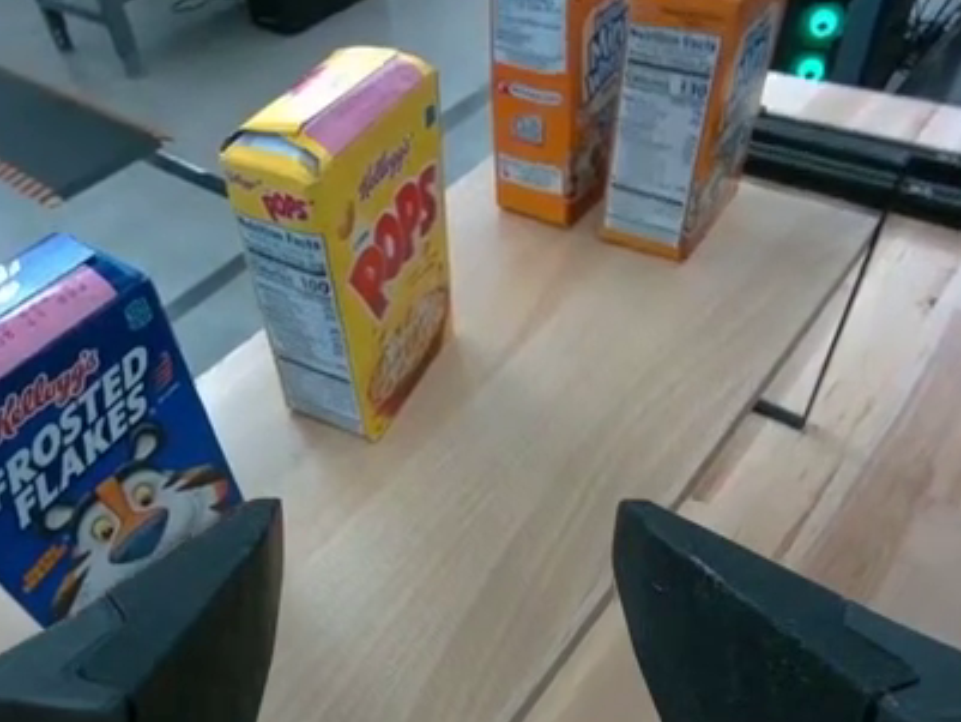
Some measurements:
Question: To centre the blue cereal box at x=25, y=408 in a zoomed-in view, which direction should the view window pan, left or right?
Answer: left

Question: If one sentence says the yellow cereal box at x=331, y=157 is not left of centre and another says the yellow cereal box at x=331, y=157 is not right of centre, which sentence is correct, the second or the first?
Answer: the second

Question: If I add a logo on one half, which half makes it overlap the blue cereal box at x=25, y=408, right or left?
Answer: left

